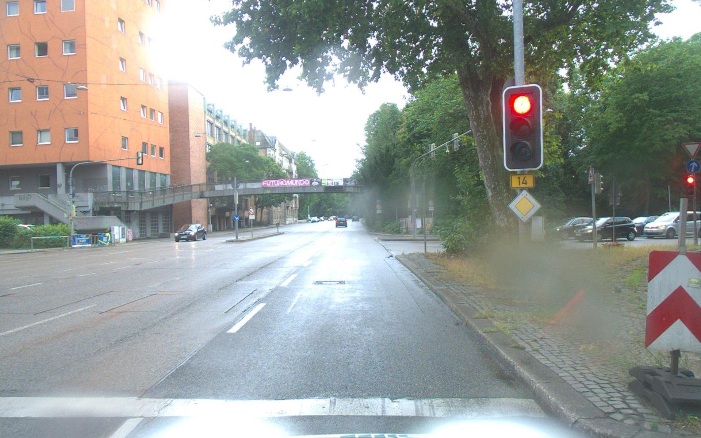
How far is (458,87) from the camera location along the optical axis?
2290 centimetres

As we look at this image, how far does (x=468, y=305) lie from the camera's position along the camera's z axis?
9.69m

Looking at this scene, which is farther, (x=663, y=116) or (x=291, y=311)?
(x=663, y=116)

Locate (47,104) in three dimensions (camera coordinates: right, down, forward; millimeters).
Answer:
(-29176, -9965, 55751)

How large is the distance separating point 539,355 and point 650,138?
180 feet

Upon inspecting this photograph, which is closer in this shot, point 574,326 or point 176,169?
point 574,326

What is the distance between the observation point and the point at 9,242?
144ft

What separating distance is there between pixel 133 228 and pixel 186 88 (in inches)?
899

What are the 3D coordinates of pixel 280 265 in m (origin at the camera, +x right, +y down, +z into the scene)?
(-2.59, 1.64, 20.21)

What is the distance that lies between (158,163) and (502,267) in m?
59.8

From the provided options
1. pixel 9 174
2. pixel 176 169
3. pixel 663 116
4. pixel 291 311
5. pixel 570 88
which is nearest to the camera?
pixel 291 311

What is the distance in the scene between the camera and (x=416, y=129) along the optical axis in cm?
5814

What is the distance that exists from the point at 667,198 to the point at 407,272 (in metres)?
54.3

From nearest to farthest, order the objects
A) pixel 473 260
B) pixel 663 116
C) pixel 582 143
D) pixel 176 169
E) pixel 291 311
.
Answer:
pixel 291 311
pixel 473 260
pixel 663 116
pixel 582 143
pixel 176 169

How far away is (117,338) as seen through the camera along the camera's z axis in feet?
25.1

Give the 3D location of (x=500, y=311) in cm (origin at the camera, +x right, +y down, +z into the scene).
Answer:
(210, 134, 862)

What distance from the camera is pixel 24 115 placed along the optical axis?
56.1 m

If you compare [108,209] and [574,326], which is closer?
[574,326]

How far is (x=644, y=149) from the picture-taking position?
185 feet

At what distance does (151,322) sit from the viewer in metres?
8.98

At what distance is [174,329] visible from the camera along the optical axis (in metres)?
8.37

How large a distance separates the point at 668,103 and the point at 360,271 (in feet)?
163

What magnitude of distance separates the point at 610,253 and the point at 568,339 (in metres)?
16.1
